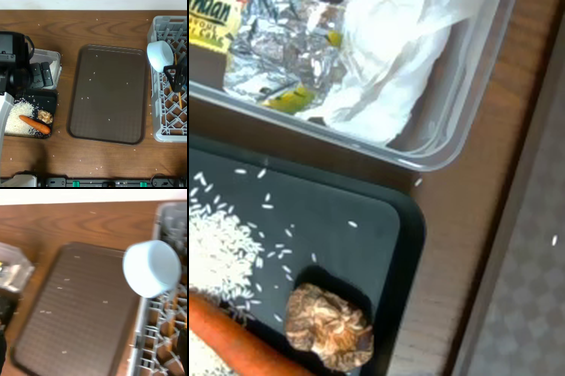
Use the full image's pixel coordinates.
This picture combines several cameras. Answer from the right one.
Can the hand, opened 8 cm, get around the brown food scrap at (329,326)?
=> yes
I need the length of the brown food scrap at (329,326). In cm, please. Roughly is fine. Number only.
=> 6
